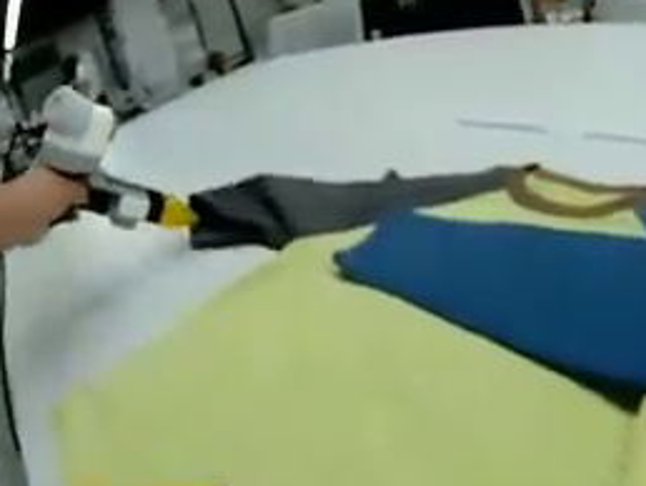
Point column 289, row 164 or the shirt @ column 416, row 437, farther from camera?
Point column 289, row 164
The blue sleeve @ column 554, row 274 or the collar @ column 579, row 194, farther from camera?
The collar
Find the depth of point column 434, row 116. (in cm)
66.6 centimeters
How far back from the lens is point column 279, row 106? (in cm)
104.3 centimeters
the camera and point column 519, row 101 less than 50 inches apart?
Yes
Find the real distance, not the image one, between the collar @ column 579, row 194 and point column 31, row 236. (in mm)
476 millimeters
